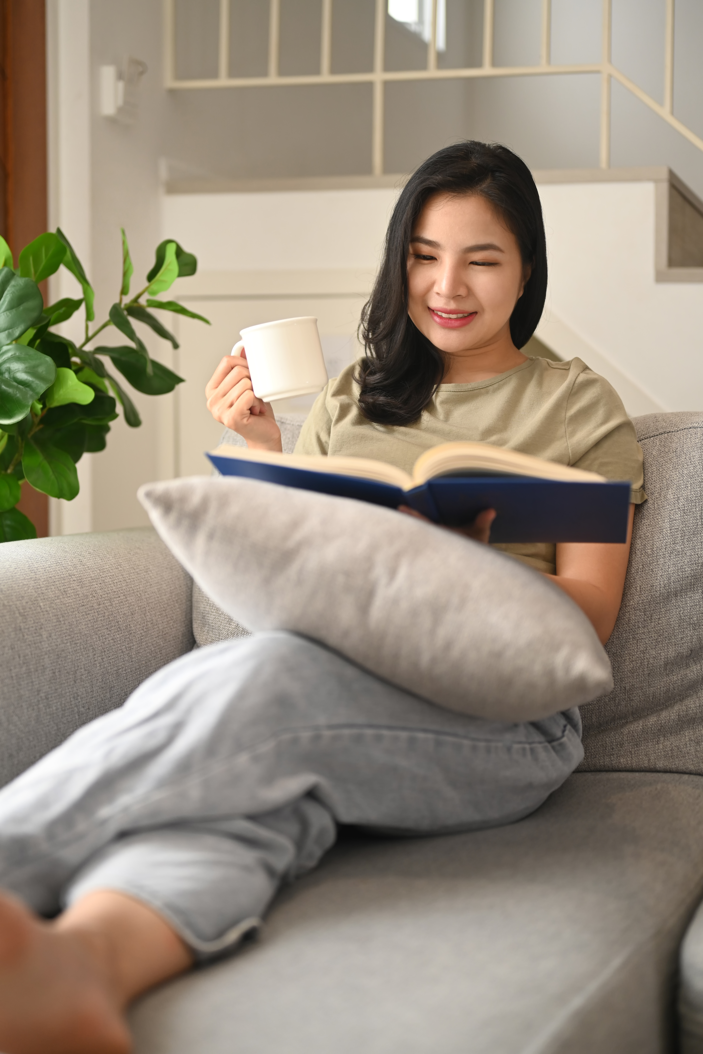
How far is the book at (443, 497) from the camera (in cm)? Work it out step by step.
Edge pixels: (224, 444), (612, 542)
True size ≈ 38.1 cm
Size in pixels = √((612 − 224)² + (542 − 444)²) = 400 px
Focal length ≈ 1460 px
Depth = focal length × true size ÷ size in pixels = 1460 × 38.1 ÷ 400 = 139.1 cm
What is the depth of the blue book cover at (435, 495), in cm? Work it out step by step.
Edge pixels: (221, 444), (614, 543)
True size ≈ 38.6 cm
Size in pixels = √((614 − 221)² + (543 − 444)²) = 405 px
Depth = focal length × true size ÷ size in pixels = 1460 × 38.6 ÷ 405 = 139.2 cm
